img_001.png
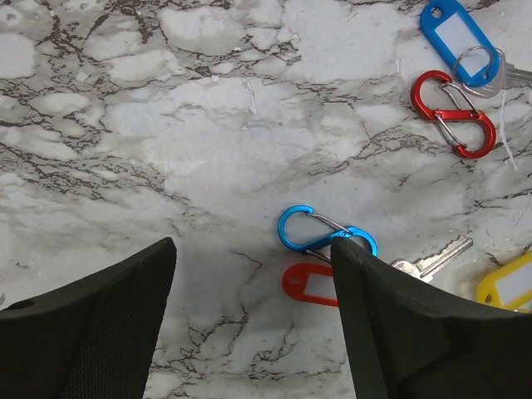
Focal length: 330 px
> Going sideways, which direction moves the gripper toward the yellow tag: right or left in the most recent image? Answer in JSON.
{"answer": "right"}
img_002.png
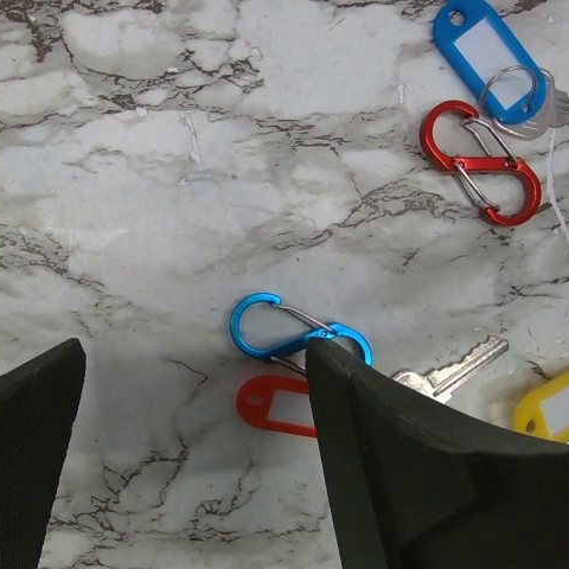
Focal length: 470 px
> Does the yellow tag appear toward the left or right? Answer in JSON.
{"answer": "right"}
